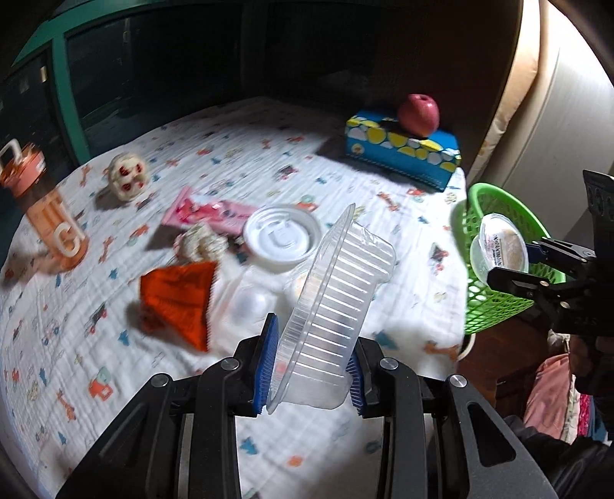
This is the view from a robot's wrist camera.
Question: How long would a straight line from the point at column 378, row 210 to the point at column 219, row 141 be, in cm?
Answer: approx. 38.9 cm

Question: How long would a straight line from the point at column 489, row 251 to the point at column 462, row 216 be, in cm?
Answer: approx. 25.4 cm

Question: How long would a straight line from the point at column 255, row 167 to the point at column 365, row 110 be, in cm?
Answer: approx. 27.3 cm

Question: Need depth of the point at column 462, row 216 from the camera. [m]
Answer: approx. 0.352 m

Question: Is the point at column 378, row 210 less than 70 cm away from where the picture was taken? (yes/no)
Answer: yes

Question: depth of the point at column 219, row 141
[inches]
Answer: approx. 18.5 in

